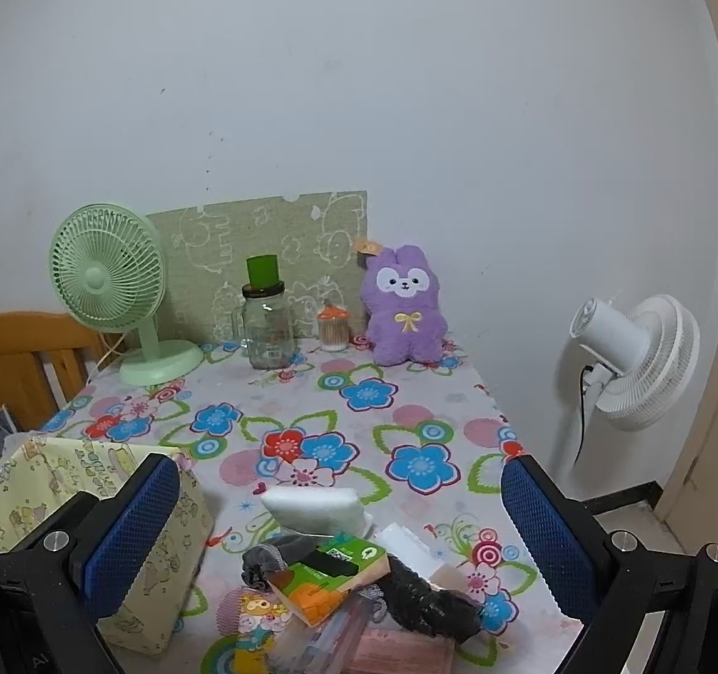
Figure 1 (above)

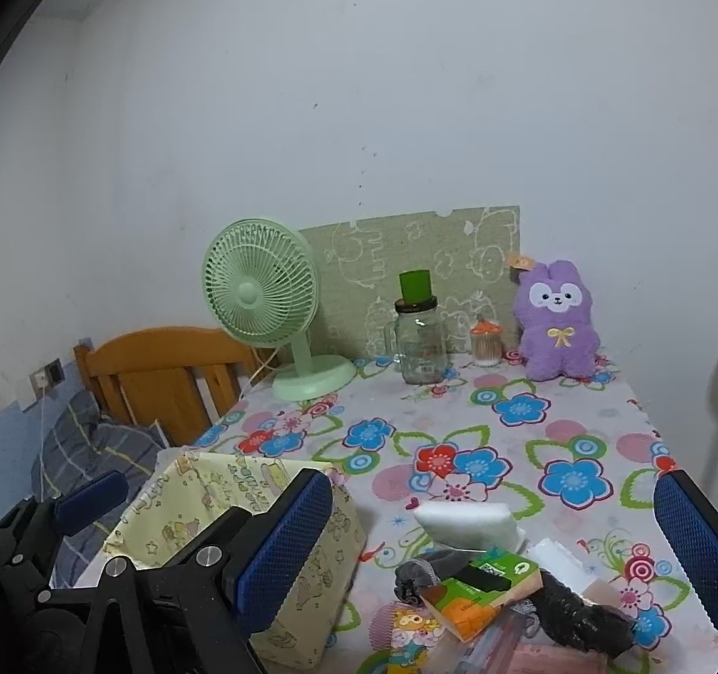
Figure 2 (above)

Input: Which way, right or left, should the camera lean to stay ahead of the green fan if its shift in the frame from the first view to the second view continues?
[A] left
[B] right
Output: B
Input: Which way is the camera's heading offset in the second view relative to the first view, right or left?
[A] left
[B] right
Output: A
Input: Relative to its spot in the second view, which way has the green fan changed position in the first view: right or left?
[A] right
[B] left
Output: B
